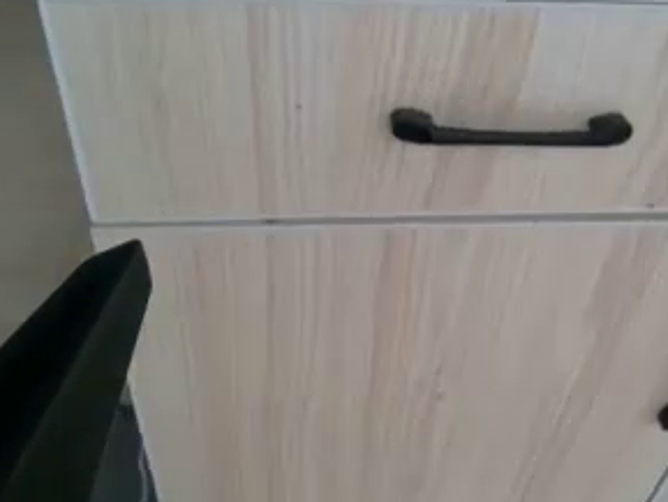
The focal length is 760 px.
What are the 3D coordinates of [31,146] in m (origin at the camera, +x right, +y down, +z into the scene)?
(-0.375, -0.128, 0.987)

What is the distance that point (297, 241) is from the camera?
473 millimetres

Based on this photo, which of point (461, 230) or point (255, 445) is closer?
point (461, 230)

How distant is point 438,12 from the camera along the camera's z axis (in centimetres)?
37.1

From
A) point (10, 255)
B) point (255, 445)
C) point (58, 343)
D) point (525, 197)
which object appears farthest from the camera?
point (10, 255)

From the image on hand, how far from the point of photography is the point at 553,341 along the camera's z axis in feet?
1.93

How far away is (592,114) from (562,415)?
13.54 inches

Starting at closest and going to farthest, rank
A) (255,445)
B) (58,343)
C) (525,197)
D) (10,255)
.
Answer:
(58,343), (525,197), (255,445), (10,255)

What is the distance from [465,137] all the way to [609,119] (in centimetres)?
8.6

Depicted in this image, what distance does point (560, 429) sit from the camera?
695 millimetres

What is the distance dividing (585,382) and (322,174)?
34.3cm

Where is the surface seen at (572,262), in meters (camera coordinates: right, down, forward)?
(0.166, 0.008, 0.519)

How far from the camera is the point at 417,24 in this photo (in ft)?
1.23

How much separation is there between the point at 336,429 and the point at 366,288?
0.609 ft

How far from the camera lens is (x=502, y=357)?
1.961 ft

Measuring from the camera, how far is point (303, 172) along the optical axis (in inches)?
17.12

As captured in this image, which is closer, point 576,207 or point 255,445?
point 576,207

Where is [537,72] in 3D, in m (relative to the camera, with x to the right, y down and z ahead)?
(0.108, -0.094, 0.402)

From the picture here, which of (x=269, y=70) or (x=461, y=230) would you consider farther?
(x=461, y=230)

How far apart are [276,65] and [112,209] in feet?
0.43

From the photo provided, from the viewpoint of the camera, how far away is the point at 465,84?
40.3 centimetres

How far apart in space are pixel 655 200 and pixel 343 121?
22.0 centimetres

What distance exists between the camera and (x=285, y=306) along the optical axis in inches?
20.51
